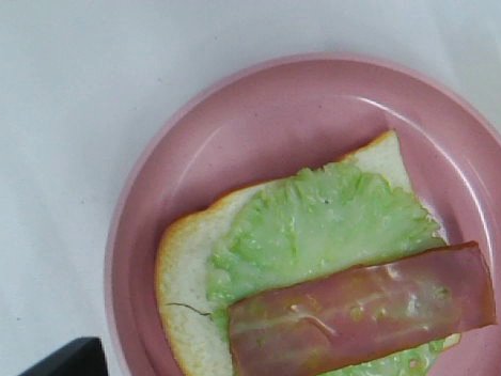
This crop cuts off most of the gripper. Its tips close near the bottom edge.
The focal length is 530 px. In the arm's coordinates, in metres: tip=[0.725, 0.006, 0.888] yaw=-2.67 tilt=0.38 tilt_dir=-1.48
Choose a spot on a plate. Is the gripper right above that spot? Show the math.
Plate: pixel (287, 114)
Going straight down, the gripper lands at: (262, 299)
Gap right in the picture ~ 0.013 m
Gap up in the picture ~ 0.088 m
Picture right, in the arm's axes = (cos(yaw), sin(yaw)) = (cos(-2.67), sin(-2.67)) = (-0.891, -0.454)
Picture up, in the arm's axes = (-sin(yaw), cos(yaw)) = (0.454, -0.891)
Move = gap right * picture right + gap up * picture up = 0.013 * (-0.891, -0.454) + 0.088 * (0.454, -0.891) = (0.028, -0.084) m
New position = tip + move = (0.725, 0.006) + (0.028, -0.084) = (0.753, -0.078) m
Length of the move = sqrt(0.028**2 + (-0.084)**2) = 0.089 m
Lined up (within 0.02 m)? 0.089 >= 0.02, so no
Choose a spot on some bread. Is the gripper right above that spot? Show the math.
Bread: pixel (197, 342)
Going straight down, the gripper lands at: (262, 299)
Gap right in the picture ~ -0.028 m
Gap up in the picture ~ -0.020 m
Picture right, in the arm's axes = (cos(yaw), sin(yaw)) = (cos(-2.67), sin(-2.67)) = (-0.891, -0.454)
Picture up, in the arm's axes = (-sin(yaw), cos(yaw)) = (0.454, -0.891)
Move = gap right * picture right + gap up * picture up = -0.028 * (-0.891, -0.454) + (-0.020) * (0.454, -0.891) = (0.016, 0.031) m
New position = tip + move = (0.725, 0.006) + (0.016, 0.031) = (0.741, 0.037) m
Length of the move = sqrt(0.016**2 + 0.031**2) = 0.035 m
Lined up (within 0.02 m)? 0.035 >= 0.02, so no
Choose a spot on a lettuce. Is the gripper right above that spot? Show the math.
Lettuce: pixel (327, 219)
Going straight down, the gripper lands at: (262, 299)
Gap right in the picture ~ 0.030 m
Gap up in the picture ~ 0.036 m
Picture right, in the arm's axes = (cos(yaw), sin(yaw)) = (cos(-2.67), sin(-2.67)) = (-0.891, -0.454)
Picture up, in the arm's axes = (-sin(yaw), cos(yaw)) = (0.454, -0.891)
Move = gap right * picture right + gap up * picture up = 0.030 * (-0.891, -0.454) + 0.036 * (0.454, -0.891) = (-0.010, -0.046) m
New position = tip + move = (0.725, 0.006) + (-0.010, -0.046) = (0.715, -0.040) m
Length of the move = sqrt((-0.010)**2 + (-0.046)**2) = 0.047 m
Lined up (within 0.02 m)? 0.047 >= 0.02, so no
